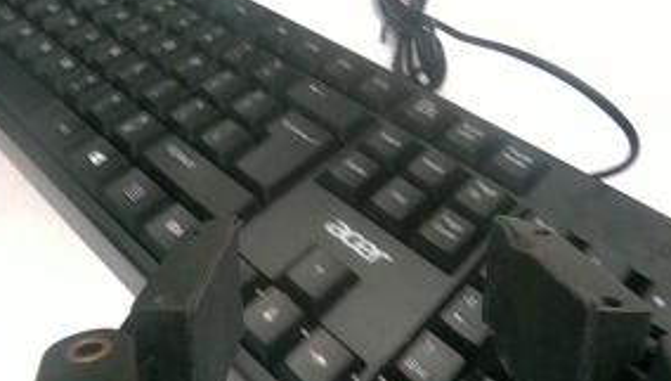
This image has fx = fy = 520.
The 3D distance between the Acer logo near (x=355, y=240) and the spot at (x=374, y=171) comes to 3 cm.
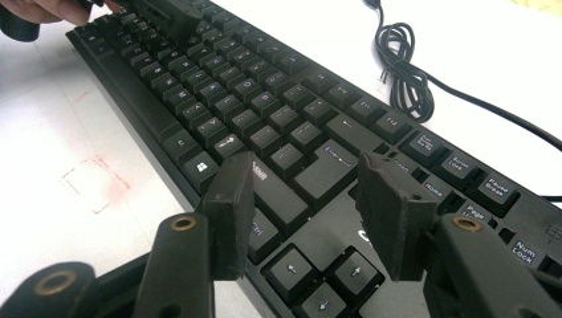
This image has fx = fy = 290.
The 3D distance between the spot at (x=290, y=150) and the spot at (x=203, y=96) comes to 8 cm.
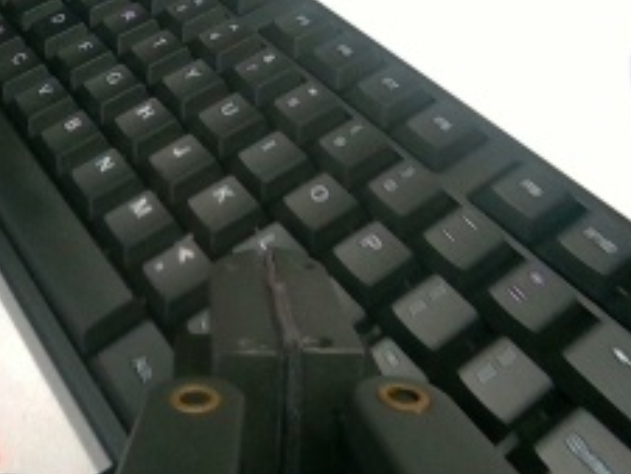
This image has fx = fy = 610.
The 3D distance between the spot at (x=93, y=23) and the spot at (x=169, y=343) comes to 12 cm.
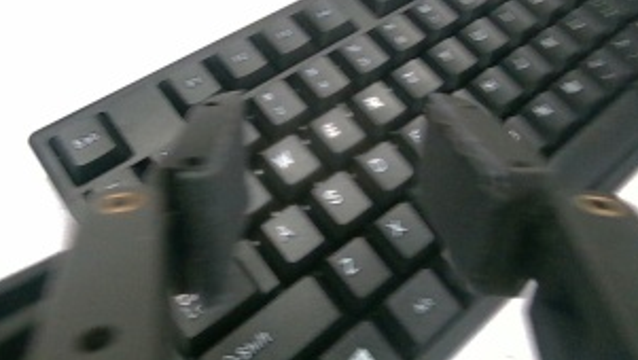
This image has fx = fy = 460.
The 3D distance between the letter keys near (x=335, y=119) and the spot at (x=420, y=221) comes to 4 cm.
